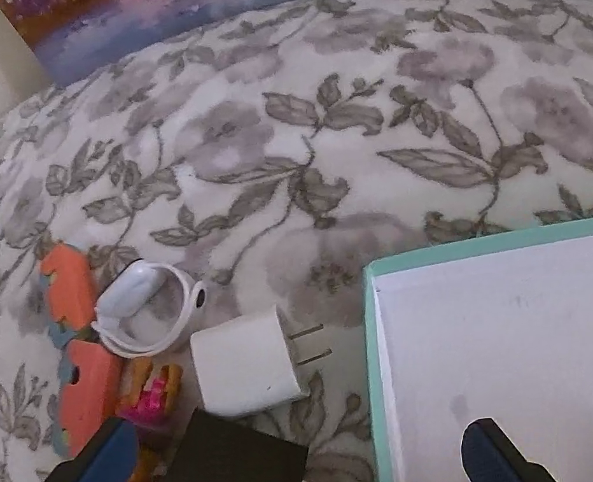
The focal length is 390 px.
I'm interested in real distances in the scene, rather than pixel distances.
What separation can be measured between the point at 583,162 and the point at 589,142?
19 mm

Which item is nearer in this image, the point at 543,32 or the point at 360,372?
the point at 360,372

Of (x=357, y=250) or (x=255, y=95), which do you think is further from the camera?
(x=255, y=95)

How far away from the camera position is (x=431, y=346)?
0.16 metres

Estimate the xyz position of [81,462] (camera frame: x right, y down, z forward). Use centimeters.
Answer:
(-5.2, 5.0, 7.1)

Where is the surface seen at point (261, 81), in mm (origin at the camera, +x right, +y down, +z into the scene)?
(-25, -115, 263)

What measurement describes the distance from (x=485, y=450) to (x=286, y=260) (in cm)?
13.5

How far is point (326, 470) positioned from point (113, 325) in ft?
0.44

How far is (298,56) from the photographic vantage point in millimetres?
265

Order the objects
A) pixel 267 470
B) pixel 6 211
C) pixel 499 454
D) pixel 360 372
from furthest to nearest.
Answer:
pixel 6 211, pixel 360 372, pixel 267 470, pixel 499 454

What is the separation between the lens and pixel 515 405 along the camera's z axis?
138mm

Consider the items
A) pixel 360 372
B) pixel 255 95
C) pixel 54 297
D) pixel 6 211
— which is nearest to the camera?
pixel 360 372

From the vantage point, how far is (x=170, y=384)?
0.16 meters

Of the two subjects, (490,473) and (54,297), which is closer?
(490,473)

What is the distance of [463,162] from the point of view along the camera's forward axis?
195mm

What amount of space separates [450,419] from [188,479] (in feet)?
0.36

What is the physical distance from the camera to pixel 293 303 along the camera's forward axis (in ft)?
0.61

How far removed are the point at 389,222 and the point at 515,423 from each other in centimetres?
11.2

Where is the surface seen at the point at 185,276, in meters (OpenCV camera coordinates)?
(-0.055, 0.017, 0.189)

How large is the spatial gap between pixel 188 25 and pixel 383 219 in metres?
0.28

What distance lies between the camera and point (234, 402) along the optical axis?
14.9 centimetres

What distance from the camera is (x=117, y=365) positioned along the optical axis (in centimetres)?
18.7

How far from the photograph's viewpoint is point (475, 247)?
0.494 feet
